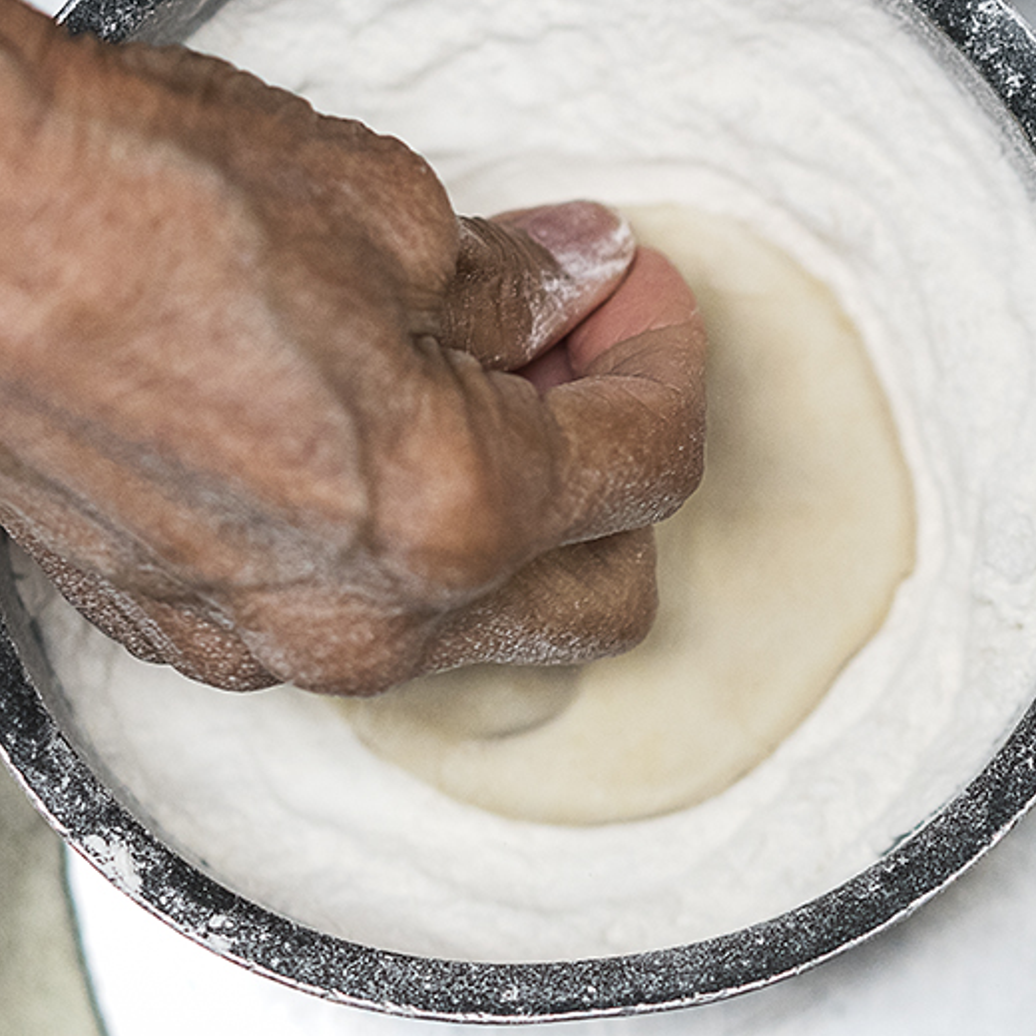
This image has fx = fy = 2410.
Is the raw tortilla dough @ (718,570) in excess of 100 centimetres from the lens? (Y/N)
N

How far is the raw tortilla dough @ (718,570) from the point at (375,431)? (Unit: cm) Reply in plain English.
Around 13.6 centimetres, point to point.

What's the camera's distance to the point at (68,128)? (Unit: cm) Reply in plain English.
Close to 29.1 centimetres.

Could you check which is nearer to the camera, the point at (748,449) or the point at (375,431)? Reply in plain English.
That's the point at (375,431).

